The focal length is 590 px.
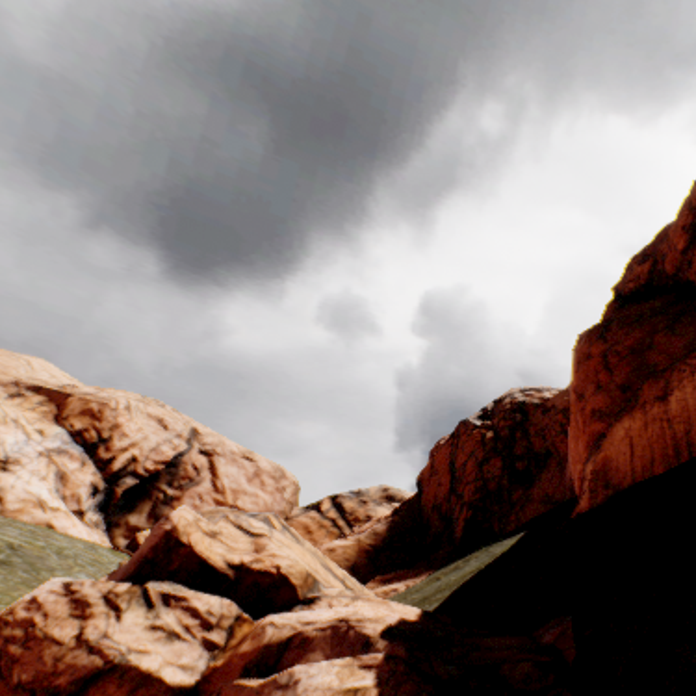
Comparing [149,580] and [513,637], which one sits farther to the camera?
[149,580]

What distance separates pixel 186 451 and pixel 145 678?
52.8 meters

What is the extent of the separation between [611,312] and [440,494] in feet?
71.0

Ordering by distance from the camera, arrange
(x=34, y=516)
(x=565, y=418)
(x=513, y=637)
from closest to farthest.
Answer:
(x=513, y=637) → (x=565, y=418) → (x=34, y=516)

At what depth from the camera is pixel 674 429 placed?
1519 cm

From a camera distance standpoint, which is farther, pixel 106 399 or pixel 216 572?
pixel 106 399

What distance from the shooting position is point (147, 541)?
17560 millimetres

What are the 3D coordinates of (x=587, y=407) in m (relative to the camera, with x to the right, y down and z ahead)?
(7.95, 2.02, 18.80)

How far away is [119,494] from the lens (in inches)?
2225

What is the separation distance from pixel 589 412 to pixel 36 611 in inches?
647

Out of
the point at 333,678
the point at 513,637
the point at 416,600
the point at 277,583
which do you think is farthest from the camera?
the point at 416,600

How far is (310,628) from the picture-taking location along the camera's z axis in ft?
42.0

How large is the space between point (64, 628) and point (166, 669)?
9.14 feet

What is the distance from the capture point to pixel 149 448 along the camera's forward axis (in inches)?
2364

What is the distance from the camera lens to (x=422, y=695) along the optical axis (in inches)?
364

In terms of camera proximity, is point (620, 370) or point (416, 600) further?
point (416, 600)

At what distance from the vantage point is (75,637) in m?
13.8

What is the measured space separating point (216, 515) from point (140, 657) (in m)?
9.53

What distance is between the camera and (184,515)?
18449mm

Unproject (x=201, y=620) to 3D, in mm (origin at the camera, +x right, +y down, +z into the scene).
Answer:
(-3684, 7012, 14985)

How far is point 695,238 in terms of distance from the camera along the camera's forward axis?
56.9 feet

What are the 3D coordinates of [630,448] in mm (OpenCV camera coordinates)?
(8212, 2953, 16259)

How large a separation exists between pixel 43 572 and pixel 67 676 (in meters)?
19.9
